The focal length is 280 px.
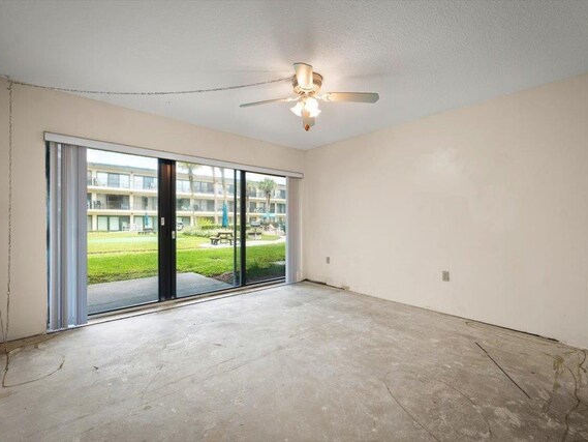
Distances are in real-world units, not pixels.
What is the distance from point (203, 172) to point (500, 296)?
4.83 m

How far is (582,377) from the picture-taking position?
2122 mm

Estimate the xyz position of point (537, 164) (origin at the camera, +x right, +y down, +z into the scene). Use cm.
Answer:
(249, -58, 288)

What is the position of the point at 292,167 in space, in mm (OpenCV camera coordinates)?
(-26, -1008, 5180)

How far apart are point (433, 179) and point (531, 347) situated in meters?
2.05

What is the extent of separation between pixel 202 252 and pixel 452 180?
630 cm

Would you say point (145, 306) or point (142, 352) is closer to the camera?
point (142, 352)

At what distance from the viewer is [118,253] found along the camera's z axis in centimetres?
641

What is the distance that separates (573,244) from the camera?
8.84 ft

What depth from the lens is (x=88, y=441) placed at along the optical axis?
4.81 ft

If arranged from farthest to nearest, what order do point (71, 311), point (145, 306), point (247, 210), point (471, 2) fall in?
1. point (247, 210)
2. point (145, 306)
3. point (71, 311)
4. point (471, 2)

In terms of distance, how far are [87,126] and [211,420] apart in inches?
126

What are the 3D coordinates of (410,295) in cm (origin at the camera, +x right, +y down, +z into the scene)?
(163, 104, 390)

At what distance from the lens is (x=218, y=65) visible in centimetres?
243

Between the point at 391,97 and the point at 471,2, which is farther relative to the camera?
the point at 391,97

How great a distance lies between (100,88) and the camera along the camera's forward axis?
9.22 ft

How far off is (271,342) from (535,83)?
12.0 ft

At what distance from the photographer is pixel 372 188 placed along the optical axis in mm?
4332

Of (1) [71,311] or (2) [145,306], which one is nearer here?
(1) [71,311]

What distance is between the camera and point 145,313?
3.39m

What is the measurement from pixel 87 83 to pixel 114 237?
12.7ft

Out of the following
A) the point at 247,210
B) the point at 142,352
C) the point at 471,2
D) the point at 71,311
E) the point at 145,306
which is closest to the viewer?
the point at 471,2

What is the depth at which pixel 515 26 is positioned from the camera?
1.98 m
